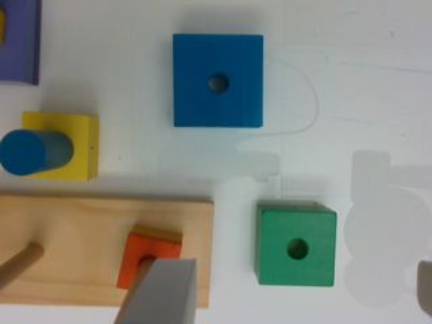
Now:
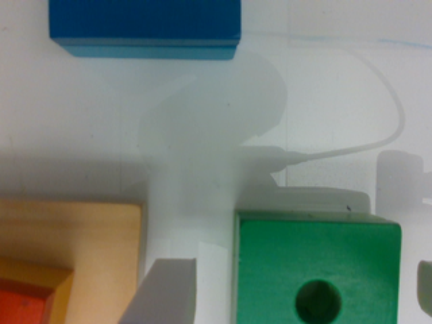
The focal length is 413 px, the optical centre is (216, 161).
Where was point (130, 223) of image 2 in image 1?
[208, 212]
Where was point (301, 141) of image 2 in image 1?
[291, 169]
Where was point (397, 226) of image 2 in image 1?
[335, 213]
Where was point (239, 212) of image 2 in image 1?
[260, 206]
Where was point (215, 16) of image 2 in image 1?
[251, 117]
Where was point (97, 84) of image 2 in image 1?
[188, 141]
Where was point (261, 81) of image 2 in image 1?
[271, 139]
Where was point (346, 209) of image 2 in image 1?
[313, 204]
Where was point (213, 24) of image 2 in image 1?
[250, 120]
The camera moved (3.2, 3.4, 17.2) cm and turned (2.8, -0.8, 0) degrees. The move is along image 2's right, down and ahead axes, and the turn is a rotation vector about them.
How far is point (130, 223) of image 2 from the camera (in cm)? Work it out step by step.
Match in image 1: (208, 212)
Lens distortion: small
Without the rotation = (208, 212) rotated by (-2.8, 0.8, 0) degrees = (214, 233)
Parallax in x = 214 - 130 = 84 px
Pixels from centre = 214 - 216 = -2 px
Depth = (focal length × move right - pixels from centre × move ahead) / parallax = (413 × 3.2 - (-2) × 17.2) / 84 = (1321.6 - (-34.4)) / 84 = 1356 / 84 = 16.1 cm
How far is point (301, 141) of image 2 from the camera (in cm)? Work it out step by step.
Match in image 1: (291, 169)
Lens distortion: small
Without the rotation = (291, 169) rotated by (-2.8, 0.8, 0) degrees = (297, 189)
Parallax in y = 189 - 141 = 48 px
Pixels from centre = 189 - 161 = 28 px
Depth = (focal length × move down - pixels from centre × move ahead) / parallax = (413 × 3.4 - 28 × 17.2) / 48 = (1404.2 - 481.6) / 48 = 922.6 / 48 = 19.2 cm
